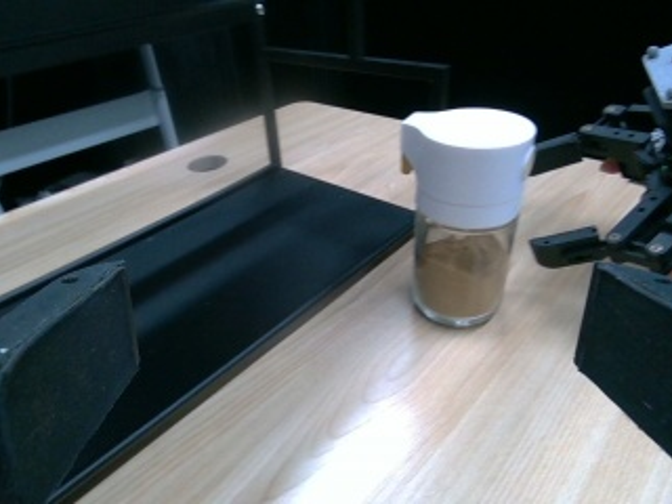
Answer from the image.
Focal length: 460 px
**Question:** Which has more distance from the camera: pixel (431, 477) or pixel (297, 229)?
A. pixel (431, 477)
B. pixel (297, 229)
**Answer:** B.

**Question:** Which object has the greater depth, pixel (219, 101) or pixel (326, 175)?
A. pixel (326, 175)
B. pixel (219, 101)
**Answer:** B.

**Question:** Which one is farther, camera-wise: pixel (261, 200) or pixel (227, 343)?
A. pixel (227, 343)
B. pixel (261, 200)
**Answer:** B.

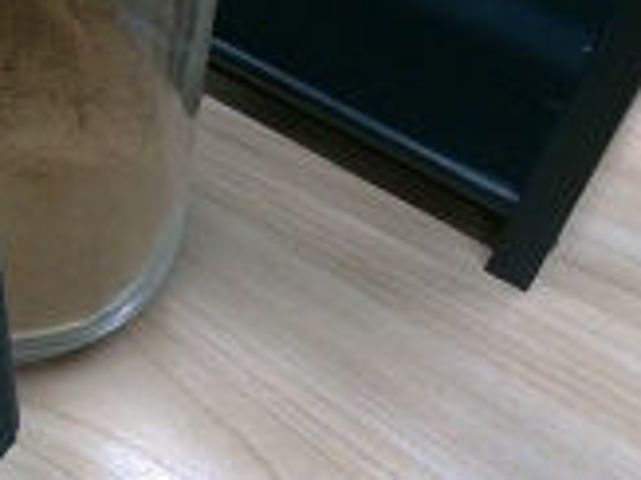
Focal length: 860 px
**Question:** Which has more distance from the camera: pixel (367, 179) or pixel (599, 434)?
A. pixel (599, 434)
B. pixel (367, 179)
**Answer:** B.

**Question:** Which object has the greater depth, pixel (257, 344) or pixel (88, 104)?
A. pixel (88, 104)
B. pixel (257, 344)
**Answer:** B.

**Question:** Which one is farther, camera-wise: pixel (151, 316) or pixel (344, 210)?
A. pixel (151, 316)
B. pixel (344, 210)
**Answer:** B.

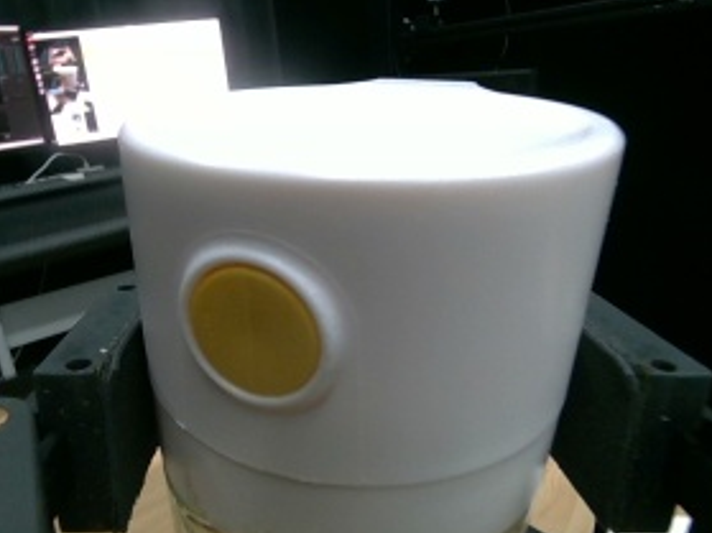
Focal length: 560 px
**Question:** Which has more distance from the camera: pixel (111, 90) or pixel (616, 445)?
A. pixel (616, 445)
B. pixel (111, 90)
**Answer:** B.

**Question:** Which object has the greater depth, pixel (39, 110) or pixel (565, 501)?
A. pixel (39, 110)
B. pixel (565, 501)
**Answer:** A.

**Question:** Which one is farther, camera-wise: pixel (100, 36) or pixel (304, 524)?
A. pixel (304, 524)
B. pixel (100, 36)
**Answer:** B.

